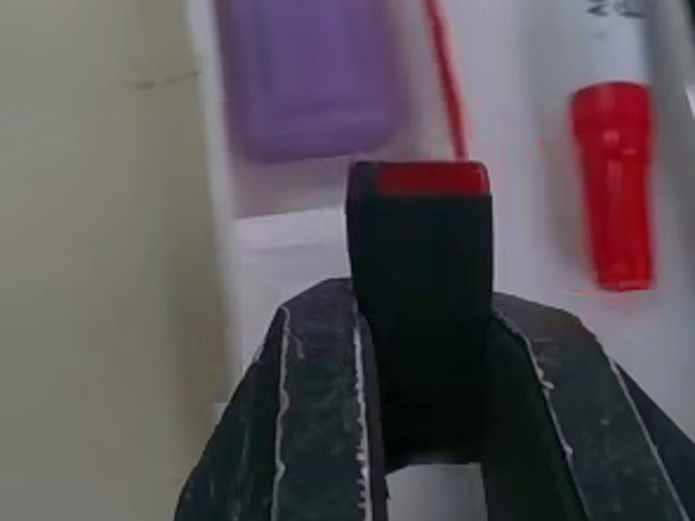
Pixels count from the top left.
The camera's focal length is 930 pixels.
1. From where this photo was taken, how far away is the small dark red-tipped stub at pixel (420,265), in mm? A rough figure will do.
87 mm
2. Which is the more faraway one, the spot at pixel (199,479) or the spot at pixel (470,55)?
The spot at pixel (470,55)
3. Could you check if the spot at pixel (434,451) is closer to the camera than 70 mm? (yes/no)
No
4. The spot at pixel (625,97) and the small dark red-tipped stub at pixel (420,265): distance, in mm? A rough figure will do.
73 mm
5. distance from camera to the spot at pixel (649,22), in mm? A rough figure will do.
153 mm
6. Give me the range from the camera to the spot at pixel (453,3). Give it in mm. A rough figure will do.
156 mm
